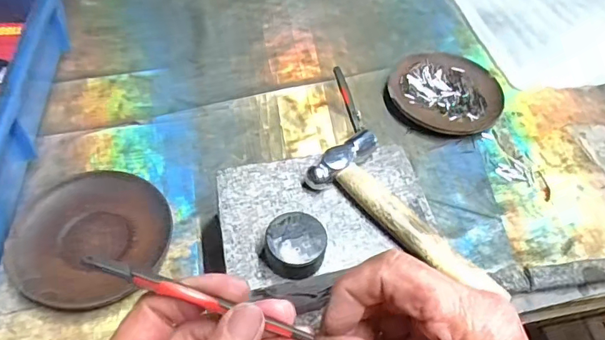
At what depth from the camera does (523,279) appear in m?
0.359

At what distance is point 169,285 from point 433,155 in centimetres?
31.2

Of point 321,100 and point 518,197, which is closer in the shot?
point 518,197

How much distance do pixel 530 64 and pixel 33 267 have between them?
524mm

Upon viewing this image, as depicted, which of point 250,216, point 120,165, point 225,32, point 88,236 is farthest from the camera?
point 225,32

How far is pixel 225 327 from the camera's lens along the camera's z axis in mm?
194

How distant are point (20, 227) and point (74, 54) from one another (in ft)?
0.733

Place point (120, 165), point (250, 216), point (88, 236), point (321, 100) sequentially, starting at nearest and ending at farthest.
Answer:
point (250, 216) → point (88, 236) → point (120, 165) → point (321, 100)

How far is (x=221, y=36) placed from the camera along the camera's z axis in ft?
1.732

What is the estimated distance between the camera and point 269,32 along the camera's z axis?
1.760ft

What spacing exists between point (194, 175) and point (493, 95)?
310 mm

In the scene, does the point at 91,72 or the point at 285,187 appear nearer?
the point at 285,187

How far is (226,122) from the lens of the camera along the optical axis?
1.481ft

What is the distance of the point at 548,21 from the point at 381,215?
16.91 inches

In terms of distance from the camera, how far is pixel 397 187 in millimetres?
342

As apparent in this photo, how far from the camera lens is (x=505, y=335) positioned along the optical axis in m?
0.166

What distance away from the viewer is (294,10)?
56.4 cm

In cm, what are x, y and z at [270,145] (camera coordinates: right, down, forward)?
(-3.0, -2.3, 43.8)

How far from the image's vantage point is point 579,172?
17.38 inches

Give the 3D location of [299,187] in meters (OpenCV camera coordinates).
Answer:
(-0.002, 0.012, 0.335)

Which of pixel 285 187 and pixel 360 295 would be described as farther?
pixel 285 187

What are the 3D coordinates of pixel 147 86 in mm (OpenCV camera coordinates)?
(-154, -83, 468)

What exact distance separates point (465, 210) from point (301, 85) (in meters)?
0.204
